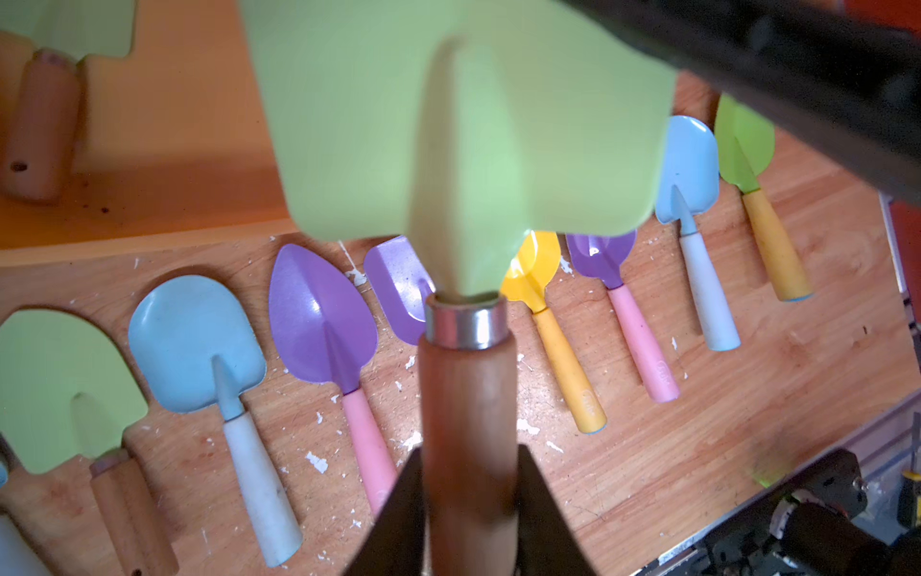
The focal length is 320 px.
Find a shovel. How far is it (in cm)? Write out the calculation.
Pixel: (196, 351)
Endpoints: (162, 284), (301, 543)
Apparent size = sqrt((301 - 162)**2 + (543 - 284)**2) = 294 px
Real size ~ 20.4 cm
Depth = focal length * real size / apparent size = 320 * 20.4 / 294 = 22.2 cm
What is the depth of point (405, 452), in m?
0.270
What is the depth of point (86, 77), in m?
0.209
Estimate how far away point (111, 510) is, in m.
0.211
